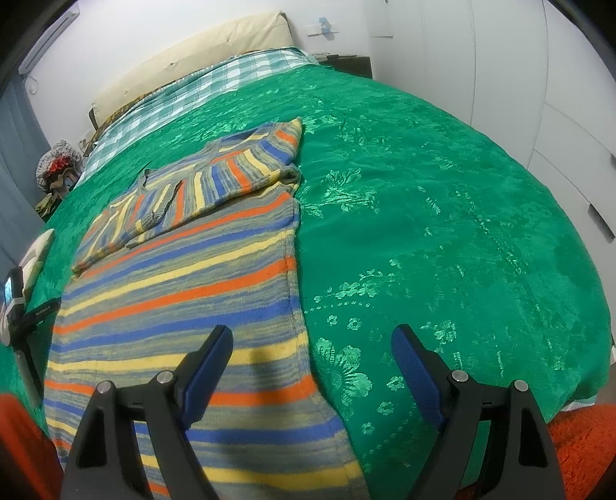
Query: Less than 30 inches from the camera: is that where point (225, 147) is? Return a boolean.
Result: True
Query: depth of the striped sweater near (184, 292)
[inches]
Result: 6.7
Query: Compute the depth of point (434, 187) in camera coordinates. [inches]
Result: 6.6
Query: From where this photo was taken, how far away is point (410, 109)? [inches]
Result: 10.4
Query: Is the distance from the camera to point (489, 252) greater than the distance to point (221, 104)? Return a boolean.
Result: False
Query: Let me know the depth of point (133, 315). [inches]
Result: 6.5
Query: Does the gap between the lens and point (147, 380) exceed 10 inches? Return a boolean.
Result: False
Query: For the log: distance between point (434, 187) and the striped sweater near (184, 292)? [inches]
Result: 8.7
